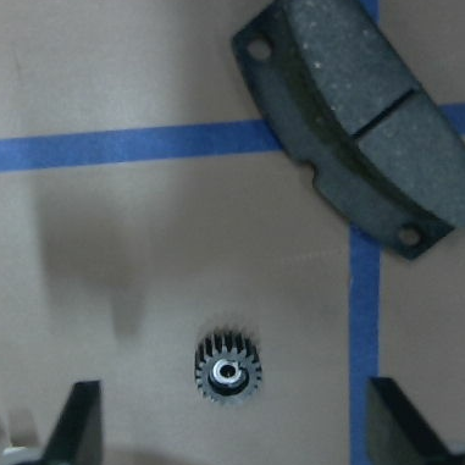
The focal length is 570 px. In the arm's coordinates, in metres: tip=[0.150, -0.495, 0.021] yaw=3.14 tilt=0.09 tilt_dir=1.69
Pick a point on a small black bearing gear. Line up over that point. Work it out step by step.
Small black bearing gear: pixel (227, 366)
Going straight down, the gripper lands at: (226, 366)
Offset right in the picture ≈ 0.001 m
Offset up in the picture ≈ -0.001 m
Picture right, in the arm's axes = (cos(yaw), sin(yaw)) = (cos(3.14), sin(3.14)) = (-1.000, 0.002)
Picture up, in the arm's axes = (-sin(yaw), cos(yaw)) = (-0.002, -1.000)
Move = offset right * picture right + offset up * picture up = 0.001 * (-1.000, 0.002) + (-0.001) * (-0.002, -1.000) = (-0.001, 0.001) m
Target = tip + move = (0.150, -0.495) + (-0.001, 0.001) = (0.149, -0.494) m
Length of the move = sqrt((-0.001)^2 + 0.001^2) = 0.001 m
Lined up to begin with (within 0.02 m)? 0.001 < 0.02, so yes
